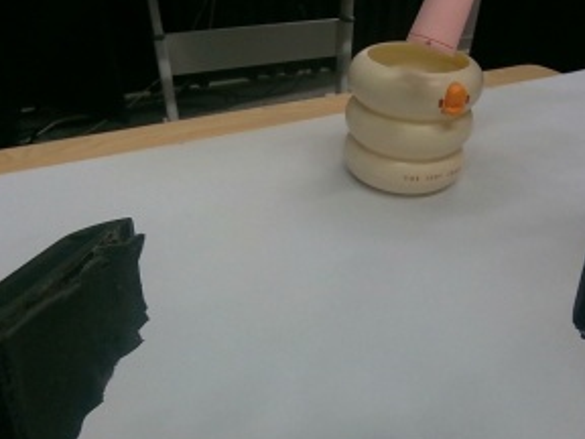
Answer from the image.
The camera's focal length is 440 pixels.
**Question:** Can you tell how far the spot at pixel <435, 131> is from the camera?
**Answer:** It's 318 mm away.

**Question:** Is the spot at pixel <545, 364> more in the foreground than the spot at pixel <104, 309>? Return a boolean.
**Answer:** false

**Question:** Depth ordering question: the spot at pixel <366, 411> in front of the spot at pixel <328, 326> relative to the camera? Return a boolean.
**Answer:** true

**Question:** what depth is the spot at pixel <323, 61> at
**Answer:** The camera is 2190 mm from the spot at pixel <323, 61>.

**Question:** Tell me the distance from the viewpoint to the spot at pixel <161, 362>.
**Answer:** Estimated at 233 mm.

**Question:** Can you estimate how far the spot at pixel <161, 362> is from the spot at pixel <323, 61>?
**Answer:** Close to 2149 mm.

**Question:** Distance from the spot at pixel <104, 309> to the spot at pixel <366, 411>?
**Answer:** I'd say 166 mm.

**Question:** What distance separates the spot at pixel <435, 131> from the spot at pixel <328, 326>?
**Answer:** Around 166 mm.

